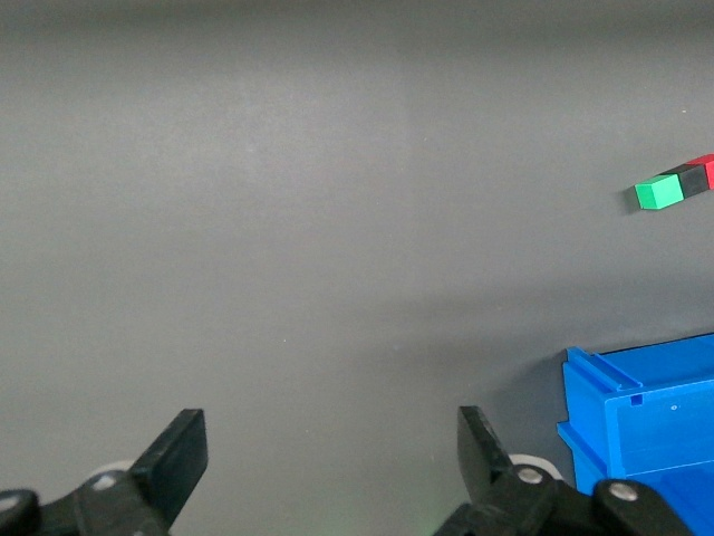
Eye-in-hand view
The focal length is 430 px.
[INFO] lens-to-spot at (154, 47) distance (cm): 54.2
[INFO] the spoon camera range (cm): no spoon in view
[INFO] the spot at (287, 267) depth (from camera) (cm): 59.6
